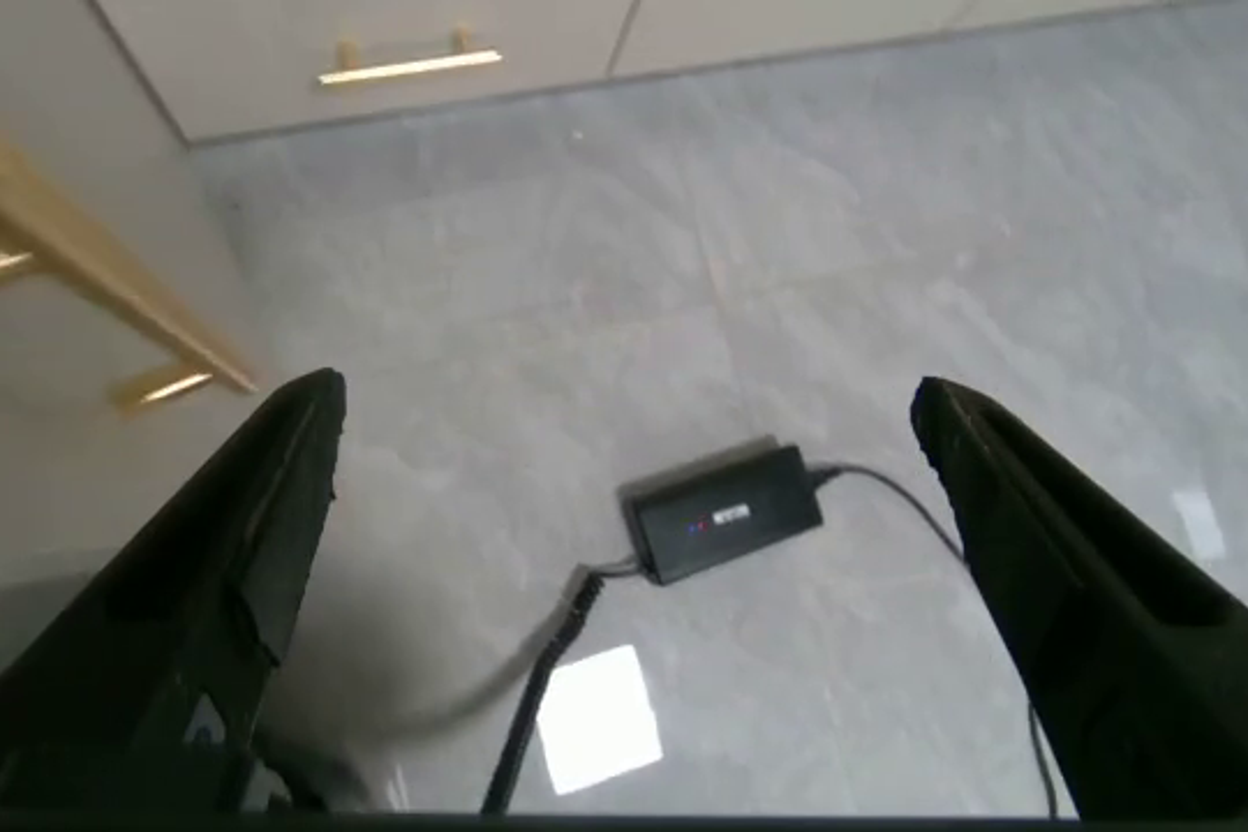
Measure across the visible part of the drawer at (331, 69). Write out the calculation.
Real size ~ 39.0 cm
Edges: (142, 69), (604, 69)
Size in pixels = 604 - 142 = 462 px
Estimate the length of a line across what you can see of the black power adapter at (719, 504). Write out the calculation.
Real size ~ 10.6 cm
Edges: (705, 467), (739, 555)
Size in pixels = sqrt((739 - 705)**2 + (555 - 467)**2) = 94 px
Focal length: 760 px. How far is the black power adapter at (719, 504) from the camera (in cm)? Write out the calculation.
Distance = focal length * real size / size in pixels = 760 * 10.6 / 94 = 85.7 cm
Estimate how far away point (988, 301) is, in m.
1.001
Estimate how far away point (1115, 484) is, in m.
1.022
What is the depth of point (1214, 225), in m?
1.095
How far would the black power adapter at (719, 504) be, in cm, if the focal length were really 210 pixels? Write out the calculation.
Distance = focal length * real size / size in pixels = 210 * 10.6 / 94 = 23.7 cm
